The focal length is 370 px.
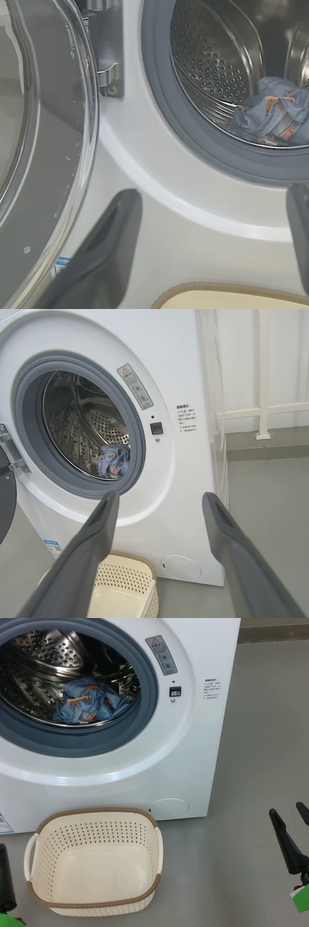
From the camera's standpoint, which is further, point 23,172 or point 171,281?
point 171,281

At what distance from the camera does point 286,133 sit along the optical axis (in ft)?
1.552

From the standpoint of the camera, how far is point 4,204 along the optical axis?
303mm

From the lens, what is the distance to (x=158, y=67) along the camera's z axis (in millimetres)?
375

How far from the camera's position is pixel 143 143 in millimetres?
434

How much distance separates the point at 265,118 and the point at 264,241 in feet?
0.523

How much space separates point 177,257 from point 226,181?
0.445 ft

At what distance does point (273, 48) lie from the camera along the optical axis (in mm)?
628

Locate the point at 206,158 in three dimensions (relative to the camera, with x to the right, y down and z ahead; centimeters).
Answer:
(6.2, 0.5, 42.9)

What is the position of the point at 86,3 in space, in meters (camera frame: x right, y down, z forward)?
(-0.057, -0.128, 0.318)

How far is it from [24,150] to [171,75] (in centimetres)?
16.0

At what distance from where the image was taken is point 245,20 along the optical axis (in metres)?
0.621

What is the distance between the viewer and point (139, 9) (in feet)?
1.140

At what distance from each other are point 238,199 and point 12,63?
305 millimetres

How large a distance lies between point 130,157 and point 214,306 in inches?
9.50

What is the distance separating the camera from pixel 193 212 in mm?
472

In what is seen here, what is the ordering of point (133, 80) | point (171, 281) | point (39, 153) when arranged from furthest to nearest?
point (171, 281), point (133, 80), point (39, 153)

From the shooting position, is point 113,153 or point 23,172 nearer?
point 23,172

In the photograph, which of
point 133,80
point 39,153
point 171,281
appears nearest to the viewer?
point 39,153

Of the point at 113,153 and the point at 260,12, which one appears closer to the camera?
the point at 113,153

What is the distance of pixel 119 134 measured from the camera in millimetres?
432

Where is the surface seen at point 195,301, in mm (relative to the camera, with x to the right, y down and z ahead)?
(57, 199, 507)

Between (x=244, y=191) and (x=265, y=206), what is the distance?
38mm
